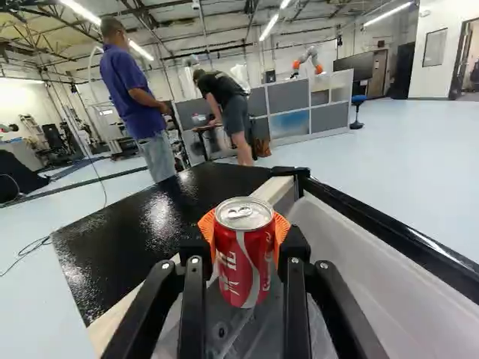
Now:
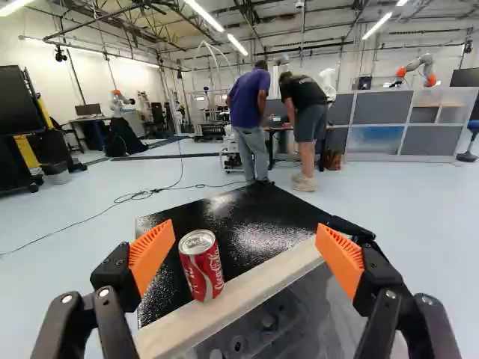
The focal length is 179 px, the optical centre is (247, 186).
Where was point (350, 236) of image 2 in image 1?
[292, 176]
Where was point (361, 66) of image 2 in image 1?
[264, 64]
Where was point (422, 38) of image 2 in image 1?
[305, 37]
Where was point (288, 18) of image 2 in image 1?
[187, 22]
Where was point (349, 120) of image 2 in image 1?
[267, 110]
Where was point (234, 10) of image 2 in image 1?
[127, 14]
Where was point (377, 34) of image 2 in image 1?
[270, 35]
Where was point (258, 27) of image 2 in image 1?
[158, 31]
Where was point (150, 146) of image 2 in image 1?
[54, 178]
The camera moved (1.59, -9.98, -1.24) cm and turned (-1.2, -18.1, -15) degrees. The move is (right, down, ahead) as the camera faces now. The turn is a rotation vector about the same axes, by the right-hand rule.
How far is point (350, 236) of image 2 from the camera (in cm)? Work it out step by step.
In image 1: (292, 176)
Lens distortion: small
Corrected for the turn = (292, 176) rotated by (1.2, 18.1, 15) degrees = (361, 192)
Shift in y = 192 − 236 = -44 px
Pixels from centre = 192 − 186 = 6 px
Depth = (focal length × move down − pixels from centre × move ahead) ÷ shift = (179 × (-9.98) − 6 × (-1.24)) ÷ (-44) = (-1786.42 − (-7.44)) ÷ (-44) = -1778.98 ÷ (-44) = 40.4 cm
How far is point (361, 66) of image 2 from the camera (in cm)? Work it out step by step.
In image 1: (264, 64)
Lens distortion: small
Corrected for the turn = (264, 64) rotated by (1.2, 18.1, 15) degrees = (363, 61)
Shift in y = 61 − 66 = -5 px, too small to triangulate
Depth ≈ 658.5 cm
